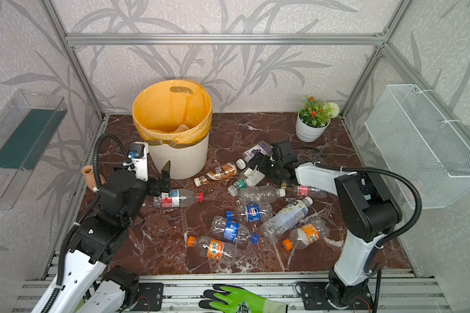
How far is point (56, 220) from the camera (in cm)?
93.2
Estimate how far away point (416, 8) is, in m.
0.846
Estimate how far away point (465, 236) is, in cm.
69.2
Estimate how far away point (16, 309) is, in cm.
74.2
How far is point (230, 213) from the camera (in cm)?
87.3
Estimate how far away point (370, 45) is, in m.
0.997
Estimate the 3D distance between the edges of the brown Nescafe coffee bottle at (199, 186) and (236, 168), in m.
0.153
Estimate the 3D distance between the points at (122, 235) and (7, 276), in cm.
48.4
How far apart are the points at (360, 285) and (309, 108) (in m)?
0.612
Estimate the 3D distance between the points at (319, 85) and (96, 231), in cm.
105.9
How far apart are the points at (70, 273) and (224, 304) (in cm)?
45.8
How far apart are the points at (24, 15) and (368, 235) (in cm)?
107.3
